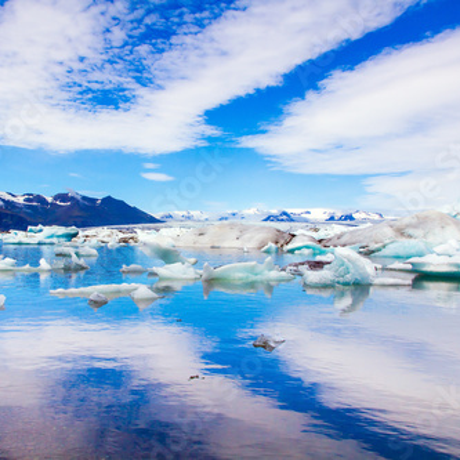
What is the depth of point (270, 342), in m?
5.000
